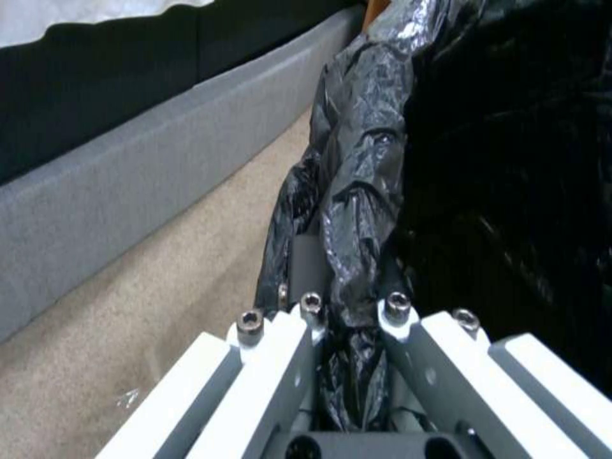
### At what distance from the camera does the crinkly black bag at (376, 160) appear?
roughly 12.1 cm

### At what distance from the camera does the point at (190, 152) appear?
roughly 58.9 cm

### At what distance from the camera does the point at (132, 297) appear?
roughly 51.8 cm

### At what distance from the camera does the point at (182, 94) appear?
roughly 55.2 cm

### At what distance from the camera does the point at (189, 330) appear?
roughly 51.1 cm

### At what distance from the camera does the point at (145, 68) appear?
roughly 46.0 cm

